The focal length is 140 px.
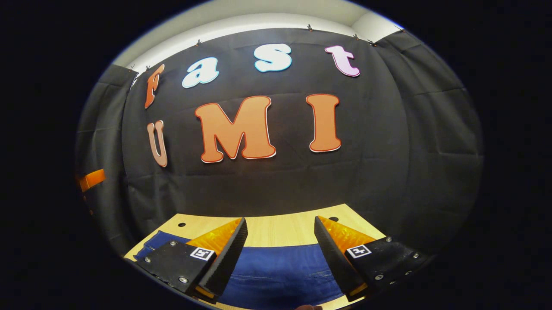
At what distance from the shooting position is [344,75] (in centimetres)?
51.1

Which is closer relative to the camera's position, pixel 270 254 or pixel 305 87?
pixel 270 254

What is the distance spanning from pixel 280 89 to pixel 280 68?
0.417 ft

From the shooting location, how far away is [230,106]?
531 millimetres

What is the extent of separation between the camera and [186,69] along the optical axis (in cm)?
47.0

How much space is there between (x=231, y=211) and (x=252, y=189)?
0.198 meters

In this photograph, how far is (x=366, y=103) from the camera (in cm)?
54.7

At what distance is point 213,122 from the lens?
539 millimetres

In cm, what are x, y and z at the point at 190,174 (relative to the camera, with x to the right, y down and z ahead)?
(-43.1, 9.2, 59.3)

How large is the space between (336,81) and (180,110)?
78.0 cm

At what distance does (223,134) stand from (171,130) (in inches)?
12.06

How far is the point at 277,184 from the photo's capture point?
2.035 ft

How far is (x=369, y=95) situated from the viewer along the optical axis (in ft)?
1.750

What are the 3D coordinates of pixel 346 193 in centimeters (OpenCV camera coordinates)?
(38.1, 21.3, 65.6)

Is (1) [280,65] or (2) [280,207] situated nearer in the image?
(1) [280,65]

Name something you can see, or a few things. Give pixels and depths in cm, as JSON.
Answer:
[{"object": "light wooden table", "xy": [284, 230], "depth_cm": 53.9}, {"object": "black cloth wall", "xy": [267, 185], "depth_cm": 61.9}]

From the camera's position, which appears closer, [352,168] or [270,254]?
[270,254]

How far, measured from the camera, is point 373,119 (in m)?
0.559
